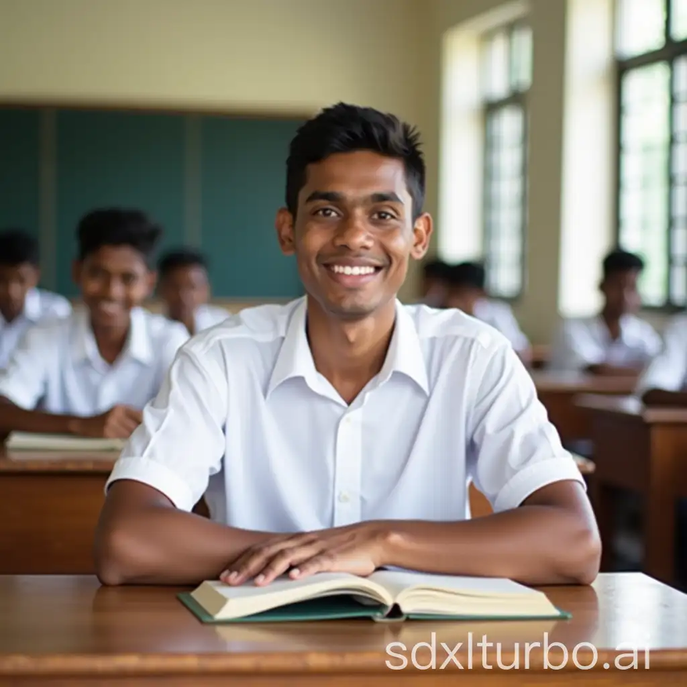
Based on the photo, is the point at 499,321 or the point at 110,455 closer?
the point at 110,455

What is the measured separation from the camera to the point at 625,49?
6801mm

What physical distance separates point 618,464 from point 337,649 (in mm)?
3011

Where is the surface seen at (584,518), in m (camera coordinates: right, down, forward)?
(0.32, 0.23, 1.61)

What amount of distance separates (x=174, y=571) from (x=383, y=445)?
0.44m

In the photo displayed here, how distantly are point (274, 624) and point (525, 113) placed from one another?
699 centimetres

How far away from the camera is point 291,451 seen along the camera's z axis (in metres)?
1.83

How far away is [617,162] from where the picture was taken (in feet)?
22.7

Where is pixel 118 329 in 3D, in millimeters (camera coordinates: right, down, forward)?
(-613, -37, 3346)

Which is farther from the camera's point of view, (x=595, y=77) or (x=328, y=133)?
(x=595, y=77)

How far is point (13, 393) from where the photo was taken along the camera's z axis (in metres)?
3.20

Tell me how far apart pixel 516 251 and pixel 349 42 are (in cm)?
212

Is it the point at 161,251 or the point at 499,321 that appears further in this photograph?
the point at 161,251

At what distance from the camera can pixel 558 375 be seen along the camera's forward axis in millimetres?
5602

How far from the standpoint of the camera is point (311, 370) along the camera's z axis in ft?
5.98

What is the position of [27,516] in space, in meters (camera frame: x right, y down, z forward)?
(-0.67, 0.37, 2.63)

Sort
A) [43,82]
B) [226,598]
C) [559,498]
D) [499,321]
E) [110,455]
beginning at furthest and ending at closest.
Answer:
[43,82] → [499,321] → [110,455] → [559,498] → [226,598]

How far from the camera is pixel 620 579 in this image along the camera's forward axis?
1.57 m

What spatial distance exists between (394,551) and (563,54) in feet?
19.0

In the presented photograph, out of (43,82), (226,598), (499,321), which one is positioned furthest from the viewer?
(43,82)

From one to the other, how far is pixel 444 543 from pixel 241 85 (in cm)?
765

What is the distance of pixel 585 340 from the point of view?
242 inches

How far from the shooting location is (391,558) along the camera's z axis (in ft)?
4.86
